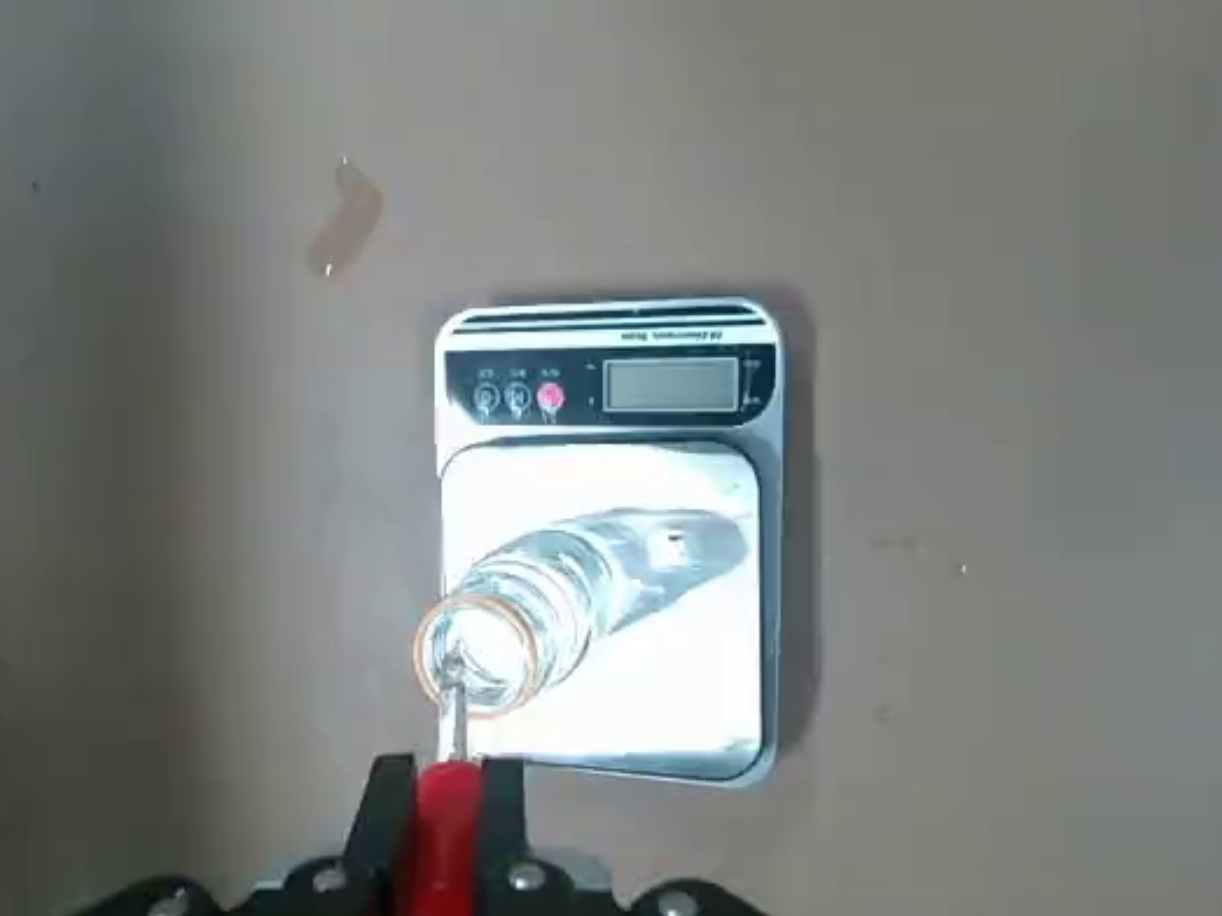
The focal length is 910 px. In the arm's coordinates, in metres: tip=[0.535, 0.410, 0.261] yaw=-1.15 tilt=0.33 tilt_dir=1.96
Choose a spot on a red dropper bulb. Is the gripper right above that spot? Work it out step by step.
Red dropper bulb: at (447, 856)
Where the gripper would land: (663, 561)
Offset right in the picture ~ 0.008 m (measured in the arm's xy plane; from this camera angle, the point appears left of the landing spot)
Offset up in the picture ~ 0.002 m
Picture right, in the arm's axes = (cos(yaw), sin(yaw)) = (cos(-1.15), sin(-1.15)) = (0.408, -0.913)
Picture up, in the arm's axes = (-sin(yaw), cos(yaw)) = (0.913, 0.408)
Move = offset right * picture right + offset up * picture up = 0.008 * (0.408, -0.913) + 0.002 * (0.913, 0.408) = (0.005, -0.006) m
Goal = tip + move = (0.535, 0.410) + (0.005, -0.006) = (0.540, 0.404) m
Distance to move = sqrt(0.005**2 + (-0.006)**2) = 0.008 m
Lined up (within 0.02 m)? 0.008 < 0.02, so yes
